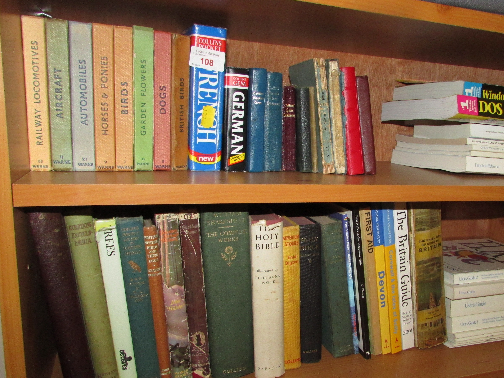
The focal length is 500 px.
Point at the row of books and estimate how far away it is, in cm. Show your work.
Pixel: (234, 293)
Edge pixels: (51, 306), (440, 275)
Size in the image = √((440 - 51)² + (306 - 275)²) = 390 px
Physical size ≈ 44.6 cm
Depth = focal length × physical size / size in the image = 500 × 44.6 / 390 = 57.2 cm
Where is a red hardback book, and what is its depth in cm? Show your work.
Pixel: (162, 99)
Edge pixels: (162, 32), (162, 169)
Size in the image = 169 - 32 = 137 px
Physical size ≈ 14.9 cm
Depth = focal length × physical size / size in the image = 500 × 14.9 / 137 = 54.4 cm
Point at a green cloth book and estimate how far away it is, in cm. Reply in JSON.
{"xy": [93, 300], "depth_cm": 53.1}
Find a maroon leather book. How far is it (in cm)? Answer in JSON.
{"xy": [64, 310], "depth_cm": 50.5}
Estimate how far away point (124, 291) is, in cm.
54.7
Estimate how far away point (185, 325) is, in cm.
57.4
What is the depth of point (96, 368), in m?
0.549
